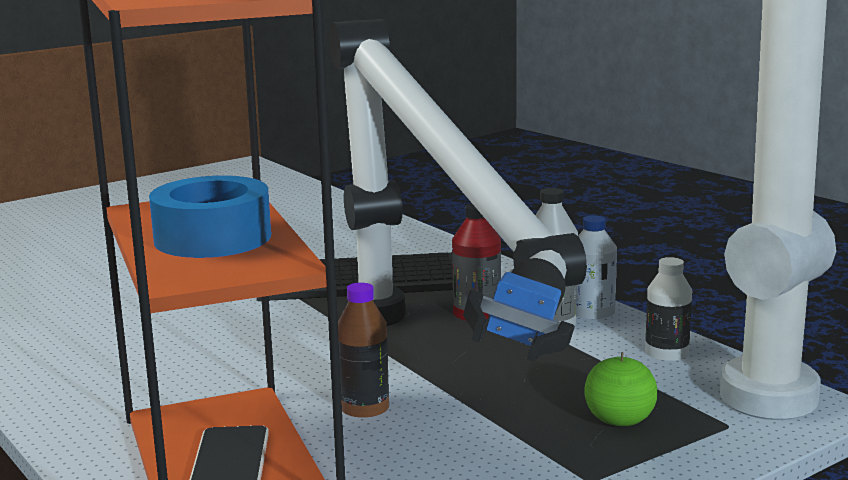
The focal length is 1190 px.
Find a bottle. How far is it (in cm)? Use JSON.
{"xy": [363, 354], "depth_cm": 133.6}
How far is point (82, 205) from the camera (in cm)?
217.9
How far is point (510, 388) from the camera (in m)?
1.424
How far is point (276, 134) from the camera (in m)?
5.156
